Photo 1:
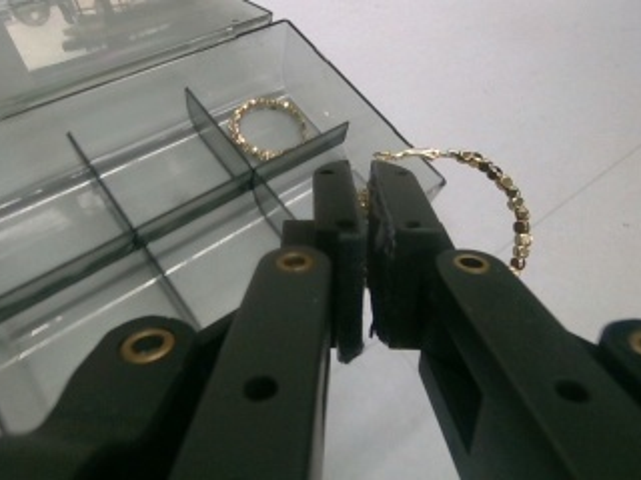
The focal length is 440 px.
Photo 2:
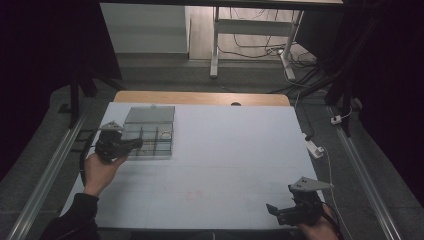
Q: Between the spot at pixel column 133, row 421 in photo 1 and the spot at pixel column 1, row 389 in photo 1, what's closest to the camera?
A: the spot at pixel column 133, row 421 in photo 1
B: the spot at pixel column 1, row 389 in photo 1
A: A: the spot at pixel column 133, row 421 in photo 1
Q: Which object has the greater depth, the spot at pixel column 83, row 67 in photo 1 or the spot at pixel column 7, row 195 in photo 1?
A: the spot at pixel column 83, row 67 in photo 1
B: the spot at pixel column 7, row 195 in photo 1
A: A: the spot at pixel column 83, row 67 in photo 1
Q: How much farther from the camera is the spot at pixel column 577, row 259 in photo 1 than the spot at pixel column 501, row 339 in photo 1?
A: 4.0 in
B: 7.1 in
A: B: 7.1 in
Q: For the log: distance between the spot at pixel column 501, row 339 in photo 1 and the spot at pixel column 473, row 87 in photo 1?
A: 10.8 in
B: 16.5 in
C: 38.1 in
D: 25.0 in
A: A: 10.8 in
